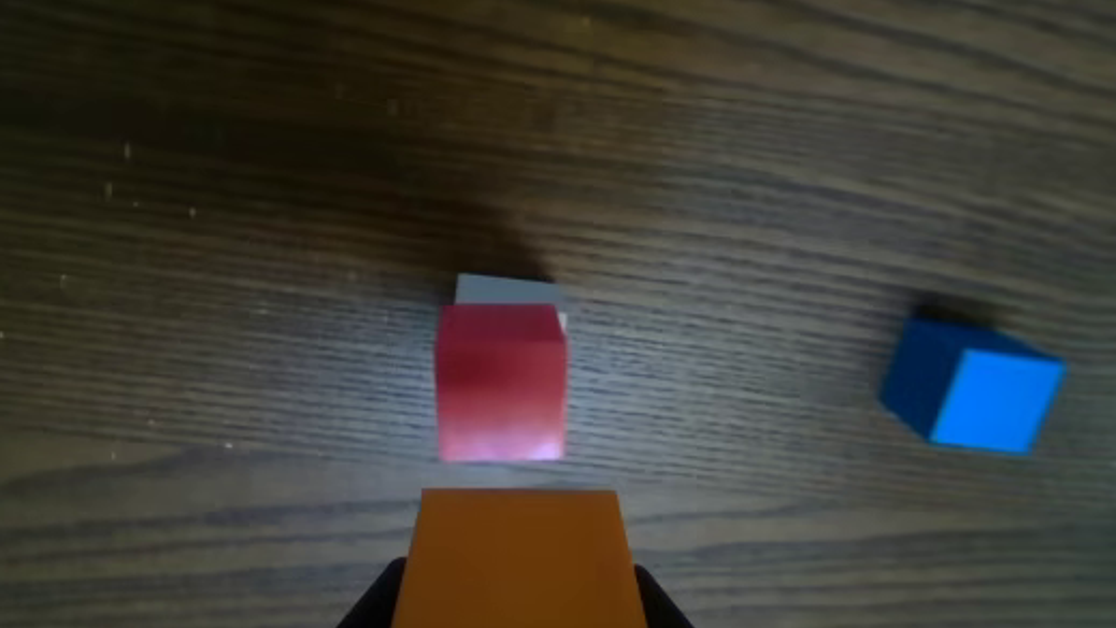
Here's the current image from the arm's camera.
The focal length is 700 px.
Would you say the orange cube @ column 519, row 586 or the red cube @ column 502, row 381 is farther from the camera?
the red cube
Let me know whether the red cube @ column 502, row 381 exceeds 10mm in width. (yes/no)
yes
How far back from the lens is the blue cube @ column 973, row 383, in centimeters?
roughly 16.7cm
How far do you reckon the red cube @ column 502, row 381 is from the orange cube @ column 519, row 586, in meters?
roughly 0.064m
